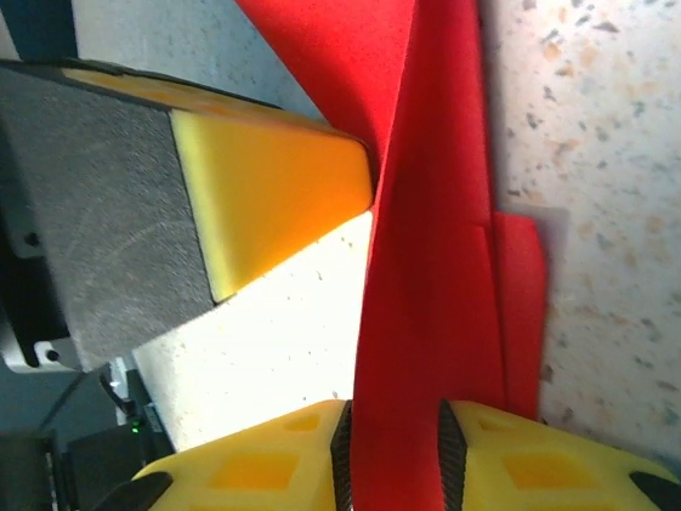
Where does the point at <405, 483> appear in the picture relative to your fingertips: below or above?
below
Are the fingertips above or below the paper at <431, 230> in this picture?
below
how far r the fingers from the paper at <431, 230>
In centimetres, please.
3.8 cm
